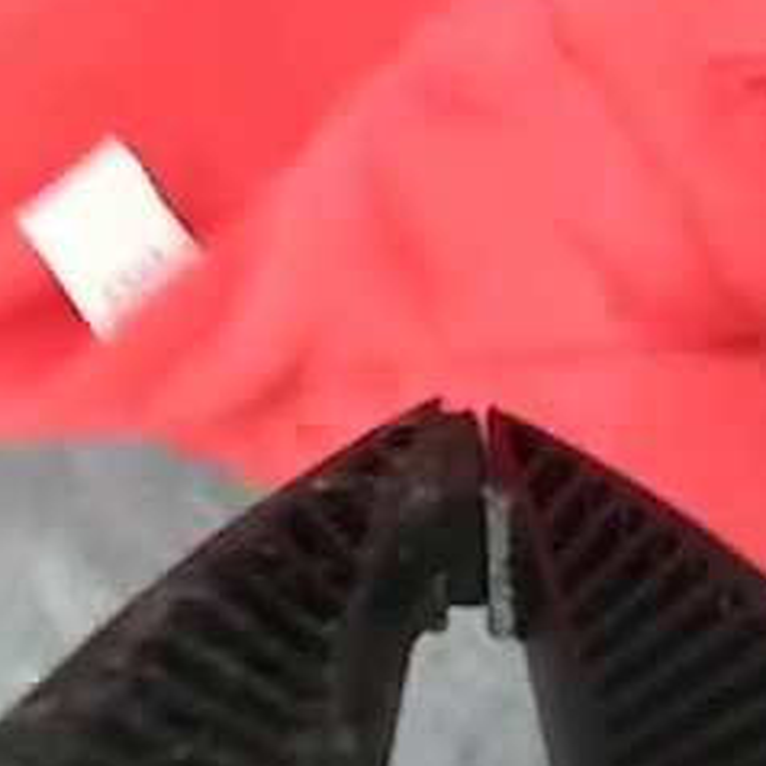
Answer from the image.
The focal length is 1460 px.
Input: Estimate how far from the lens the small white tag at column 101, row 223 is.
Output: The camera is 182 mm from the small white tag at column 101, row 223.
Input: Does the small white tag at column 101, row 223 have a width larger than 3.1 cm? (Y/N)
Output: N.
